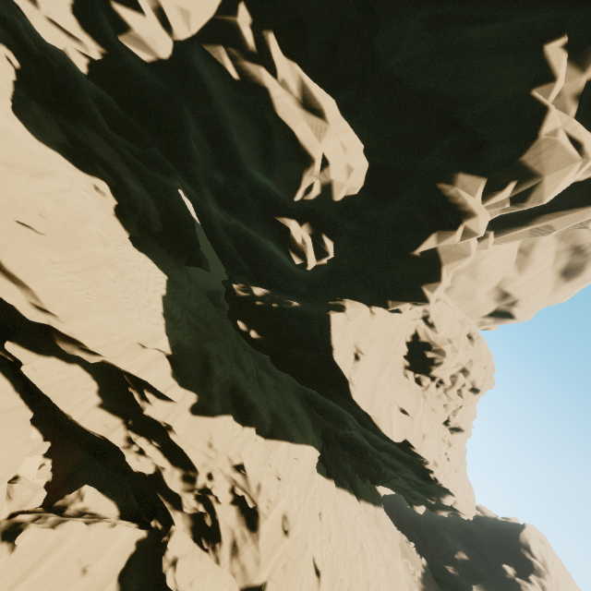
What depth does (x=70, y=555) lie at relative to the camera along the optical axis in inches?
375

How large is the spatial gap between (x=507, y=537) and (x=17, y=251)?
8252cm

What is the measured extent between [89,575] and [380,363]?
44.1 feet

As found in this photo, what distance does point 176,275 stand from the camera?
56.6 ft

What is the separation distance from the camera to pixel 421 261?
14.5 m

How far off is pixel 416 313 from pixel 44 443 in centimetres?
1948

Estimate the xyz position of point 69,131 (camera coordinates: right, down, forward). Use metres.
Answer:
(-9.63, -6.99, 12.60)

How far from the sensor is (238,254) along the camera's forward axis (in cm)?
1830

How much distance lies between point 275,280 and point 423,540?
65659mm

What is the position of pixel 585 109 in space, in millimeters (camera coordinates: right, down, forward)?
(10880, -6971, 11070)

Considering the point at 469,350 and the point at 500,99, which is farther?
the point at 469,350

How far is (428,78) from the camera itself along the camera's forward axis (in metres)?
12.0

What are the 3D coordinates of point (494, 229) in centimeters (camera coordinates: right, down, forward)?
(1160, -385, 1722)

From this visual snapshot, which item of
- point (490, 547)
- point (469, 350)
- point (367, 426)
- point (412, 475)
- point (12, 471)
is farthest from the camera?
point (490, 547)

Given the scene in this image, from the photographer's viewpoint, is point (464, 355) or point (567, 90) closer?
point (567, 90)

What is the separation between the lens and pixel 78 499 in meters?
11.8

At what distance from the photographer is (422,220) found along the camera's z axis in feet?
43.2

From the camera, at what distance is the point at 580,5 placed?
9508 mm

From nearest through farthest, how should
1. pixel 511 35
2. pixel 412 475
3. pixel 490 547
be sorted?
1. pixel 511 35
2. pixel 412 475
3. pixel 490 547

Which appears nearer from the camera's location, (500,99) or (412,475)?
(500,99)

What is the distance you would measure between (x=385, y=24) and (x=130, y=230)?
46.6 ft

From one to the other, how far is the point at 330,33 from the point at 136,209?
11.5m

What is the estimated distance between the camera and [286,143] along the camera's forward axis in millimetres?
10289
